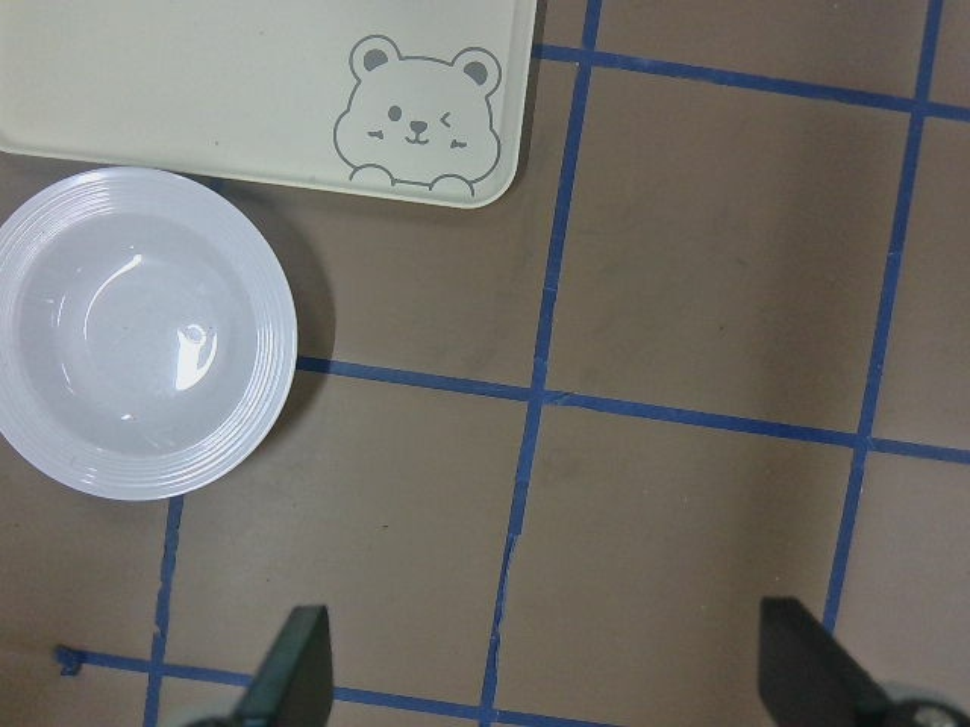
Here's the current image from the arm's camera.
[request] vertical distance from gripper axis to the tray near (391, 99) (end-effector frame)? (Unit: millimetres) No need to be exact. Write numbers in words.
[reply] up: two hundred three millimetres
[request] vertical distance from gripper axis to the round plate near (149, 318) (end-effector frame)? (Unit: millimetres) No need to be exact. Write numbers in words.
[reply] up: fifty-two millimetres
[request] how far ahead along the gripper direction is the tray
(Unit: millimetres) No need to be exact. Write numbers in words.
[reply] three hundred fifty-one millimetres
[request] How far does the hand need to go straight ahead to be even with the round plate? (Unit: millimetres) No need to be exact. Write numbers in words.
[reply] three hundred forty-three millimetres
